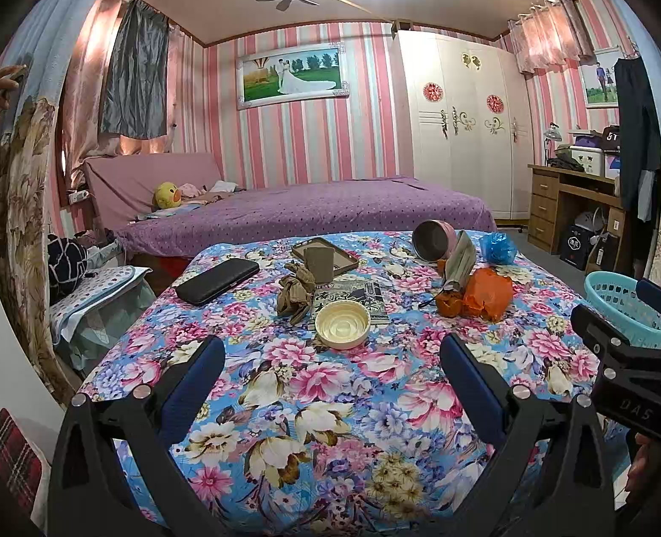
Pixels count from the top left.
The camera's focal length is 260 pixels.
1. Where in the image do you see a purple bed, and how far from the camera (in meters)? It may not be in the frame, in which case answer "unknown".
314,210, 1.155 meters
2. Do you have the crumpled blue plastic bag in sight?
yes
